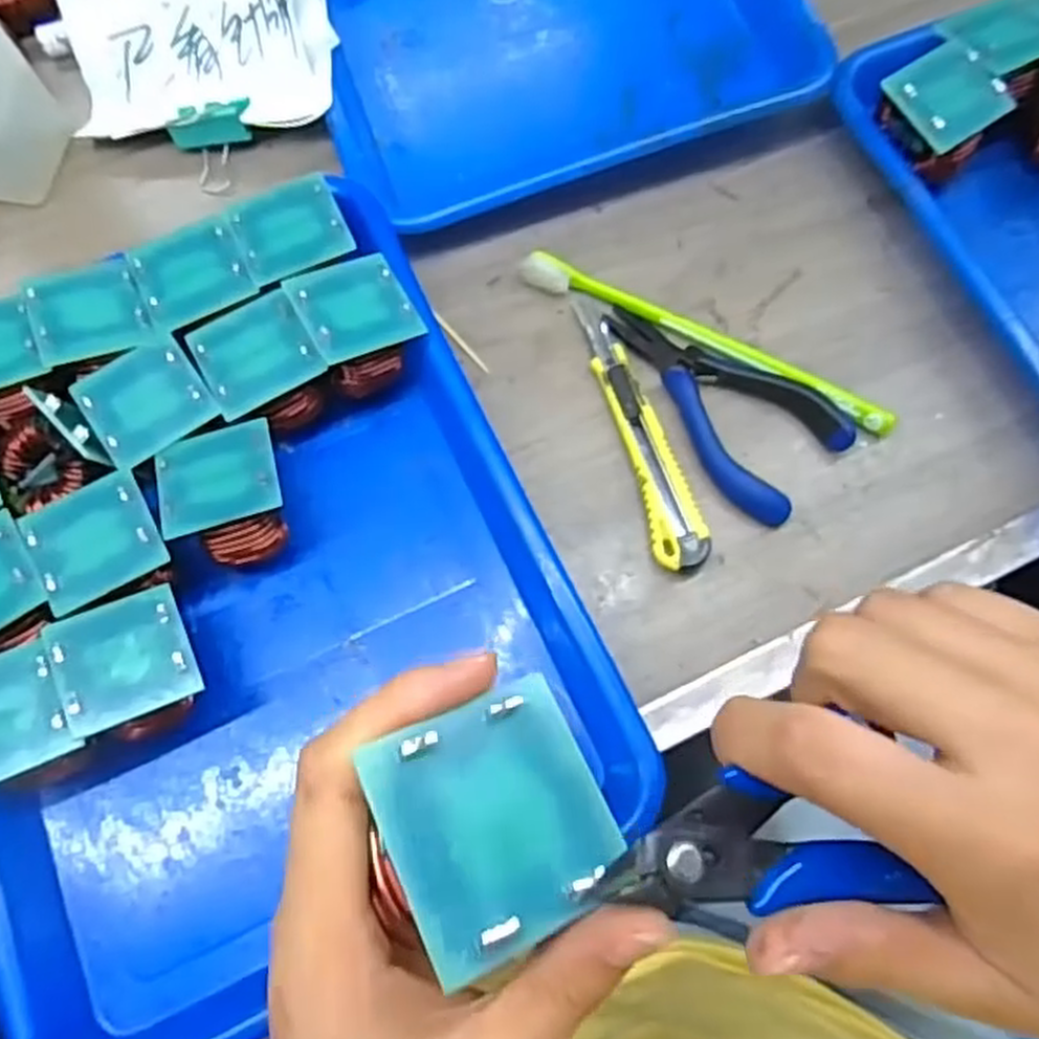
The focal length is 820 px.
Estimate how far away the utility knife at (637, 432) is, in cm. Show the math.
Edge pixels: (595, 303), (683, 574)
Actual span across the line of sight ~ 13.1 cm
Apparent span = sqrt((683 - 595)**2 + (574 - 303)**2) = 285 px
Distance from the camera = focal length * actual span / apparent span = 820 * 13.1 / 285 = 37.7 cm
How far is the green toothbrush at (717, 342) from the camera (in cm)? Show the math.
Edge pixels: (520, 260), (896, 425)
Actual span across the line of sight ~ 19.5 cm
Apparent span = sqrt((896 - 520)**2 + (425 - 260)**2) = 411 px
Distance from the camera = focal length * actual span / apparent span = 820 * 19.5 / 411 = 38.9 cm
